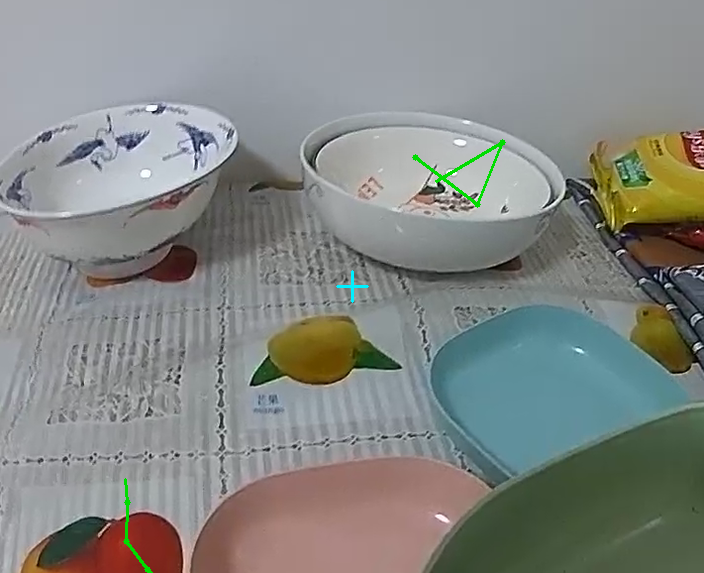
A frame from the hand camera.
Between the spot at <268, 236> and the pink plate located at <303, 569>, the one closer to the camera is the pink plate located at <303, 569>.
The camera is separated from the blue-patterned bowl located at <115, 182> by 47 centimeters.
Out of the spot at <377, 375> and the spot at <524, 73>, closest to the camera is the spot at <377, 375>.
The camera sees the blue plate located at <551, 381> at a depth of 35 centimeters.
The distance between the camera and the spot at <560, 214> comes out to 54 centimeters.
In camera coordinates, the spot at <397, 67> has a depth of 51 centimeters.
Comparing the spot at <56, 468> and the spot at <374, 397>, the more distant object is the spot at <374, 397>.
